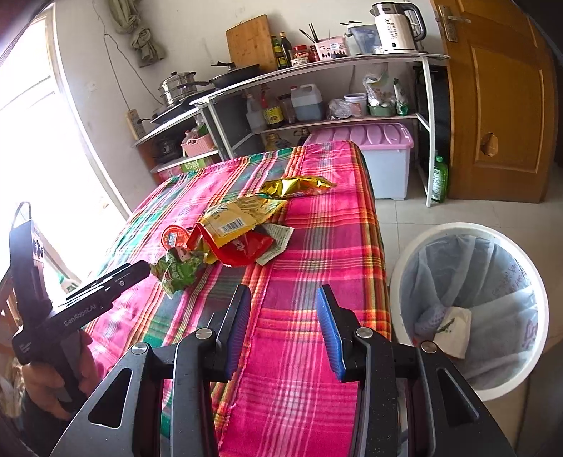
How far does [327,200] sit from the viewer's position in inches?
11.76

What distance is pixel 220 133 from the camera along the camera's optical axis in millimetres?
1044

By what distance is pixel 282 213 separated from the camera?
0.31m

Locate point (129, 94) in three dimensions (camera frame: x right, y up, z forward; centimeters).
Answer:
(-106.6, 96.2, 105.2)

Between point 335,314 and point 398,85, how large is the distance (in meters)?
1.19

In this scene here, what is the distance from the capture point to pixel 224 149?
1.10 meters

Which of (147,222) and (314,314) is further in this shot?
(147,222)

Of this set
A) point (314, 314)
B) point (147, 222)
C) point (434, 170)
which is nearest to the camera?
point (314, 314)

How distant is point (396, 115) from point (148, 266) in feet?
3.97

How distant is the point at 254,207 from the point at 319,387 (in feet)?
0.75

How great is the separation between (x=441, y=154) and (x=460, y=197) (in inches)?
9.68

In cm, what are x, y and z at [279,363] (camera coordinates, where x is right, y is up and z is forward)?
(-0.2, -10.7, 15.1)

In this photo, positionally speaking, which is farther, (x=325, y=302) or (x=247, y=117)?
(x=247, y=117)

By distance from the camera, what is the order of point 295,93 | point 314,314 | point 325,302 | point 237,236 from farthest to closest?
point 295,93 > point 237,236 > point 314,314 > point 325,302

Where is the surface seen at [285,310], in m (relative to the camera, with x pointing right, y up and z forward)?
(0.004, -0.074, 0.190)

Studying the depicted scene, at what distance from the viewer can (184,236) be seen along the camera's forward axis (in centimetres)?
30.4

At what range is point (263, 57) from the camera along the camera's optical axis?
3.242 ft

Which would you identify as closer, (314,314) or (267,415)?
(267,415)

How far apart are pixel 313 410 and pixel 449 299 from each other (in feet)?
1.09

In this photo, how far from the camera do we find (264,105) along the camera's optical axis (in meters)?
1.13

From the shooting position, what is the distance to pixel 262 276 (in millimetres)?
230

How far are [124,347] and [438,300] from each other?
47.8 cm

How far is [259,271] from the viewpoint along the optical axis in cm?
23.6
